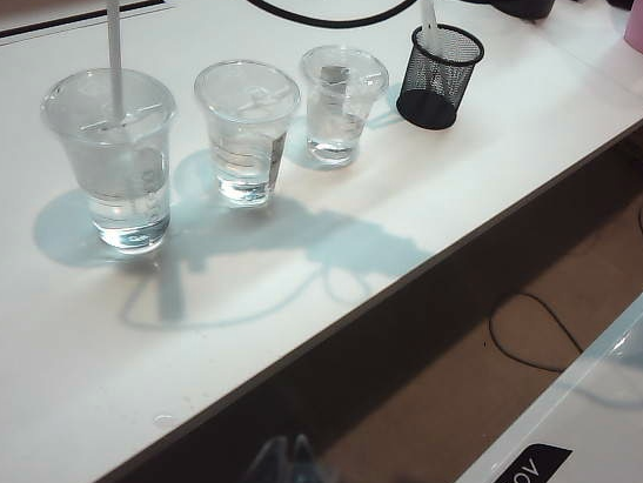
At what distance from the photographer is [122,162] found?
41.8 centimetres

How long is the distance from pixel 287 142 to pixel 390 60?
258 mm

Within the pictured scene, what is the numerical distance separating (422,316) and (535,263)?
41.8 centimetres

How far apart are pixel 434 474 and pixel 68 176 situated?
0.913 m

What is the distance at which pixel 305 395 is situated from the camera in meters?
1.170

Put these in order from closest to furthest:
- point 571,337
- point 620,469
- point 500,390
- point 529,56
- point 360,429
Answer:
point 620,469 → point 529,56 → point 360,429 → point 500,390 → point 571,337

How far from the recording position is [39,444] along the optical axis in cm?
39.6

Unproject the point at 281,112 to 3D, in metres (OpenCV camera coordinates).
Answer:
(-0.036, -0.118, 0.492)

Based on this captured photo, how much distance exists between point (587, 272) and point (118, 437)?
4.780ft

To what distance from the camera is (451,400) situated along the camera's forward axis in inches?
47.67

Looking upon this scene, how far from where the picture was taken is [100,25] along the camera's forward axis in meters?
0.748

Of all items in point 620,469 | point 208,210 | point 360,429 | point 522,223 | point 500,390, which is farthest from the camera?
point 522,223

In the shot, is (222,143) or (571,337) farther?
(571,337)

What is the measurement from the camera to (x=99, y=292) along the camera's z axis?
48.4cm

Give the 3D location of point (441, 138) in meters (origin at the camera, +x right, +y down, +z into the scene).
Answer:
(0.158, -0.136, 0.698)

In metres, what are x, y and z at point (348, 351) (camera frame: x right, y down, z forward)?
(0.064, 0.261, 1.253)

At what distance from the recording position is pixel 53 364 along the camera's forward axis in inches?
17.16

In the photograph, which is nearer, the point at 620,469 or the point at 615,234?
the point at 620,469

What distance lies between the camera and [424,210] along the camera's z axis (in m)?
0.607

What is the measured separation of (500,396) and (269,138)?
0.983m

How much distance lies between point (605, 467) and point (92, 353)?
44.1cm

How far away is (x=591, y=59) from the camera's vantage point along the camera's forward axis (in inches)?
35.43

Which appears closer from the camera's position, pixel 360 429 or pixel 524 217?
pixel 360 429
